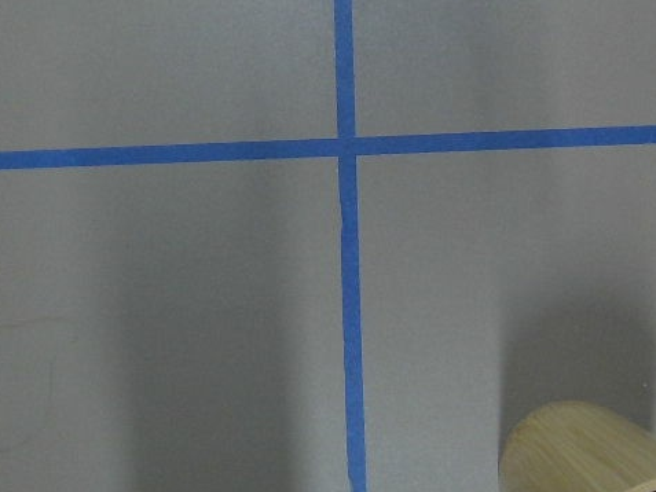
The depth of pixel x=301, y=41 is 35.2 cm.
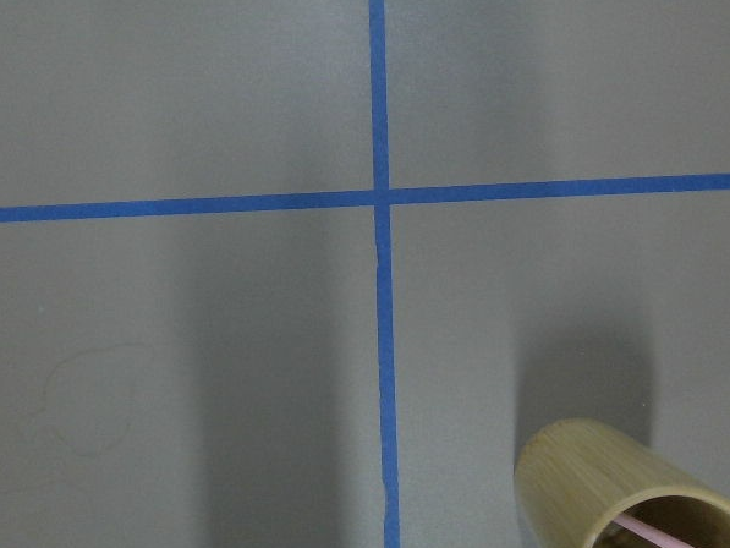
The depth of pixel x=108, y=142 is 37.6 cm.
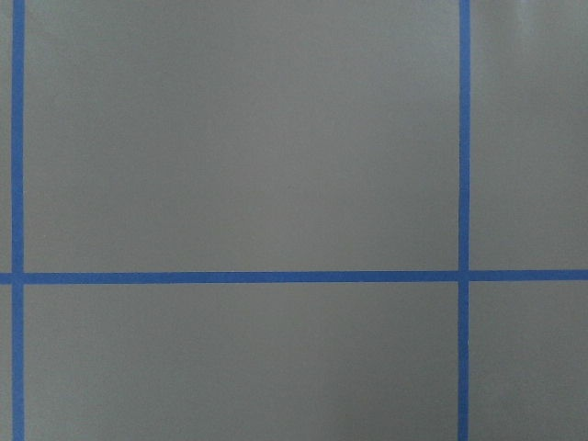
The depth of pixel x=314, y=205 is 38.8 cm.
